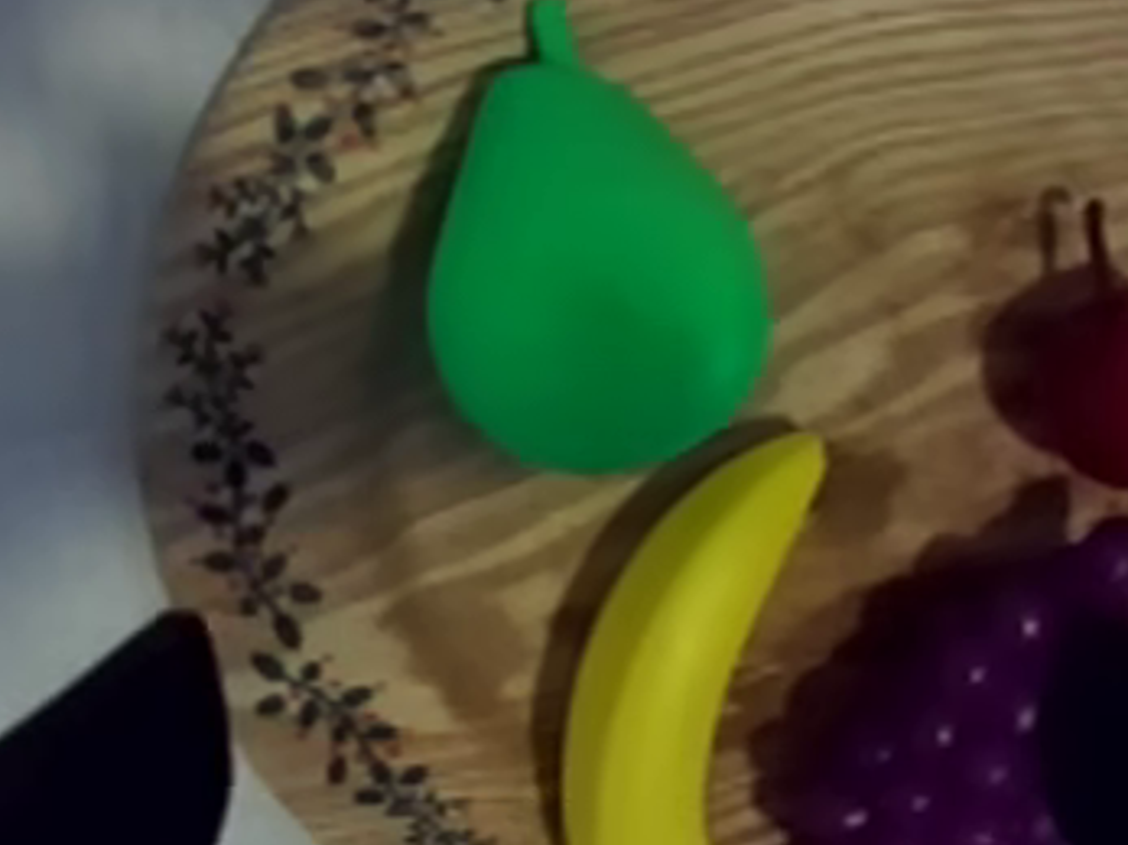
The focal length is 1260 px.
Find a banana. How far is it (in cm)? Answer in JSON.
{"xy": [697, 580], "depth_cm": 28.4}
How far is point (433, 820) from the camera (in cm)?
31.2
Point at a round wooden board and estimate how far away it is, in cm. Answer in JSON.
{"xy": [908, 4], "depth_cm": 29.1}
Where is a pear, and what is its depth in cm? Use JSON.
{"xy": [596, 284], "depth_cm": 24.1}
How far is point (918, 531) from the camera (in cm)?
32.6
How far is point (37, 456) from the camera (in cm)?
28.2
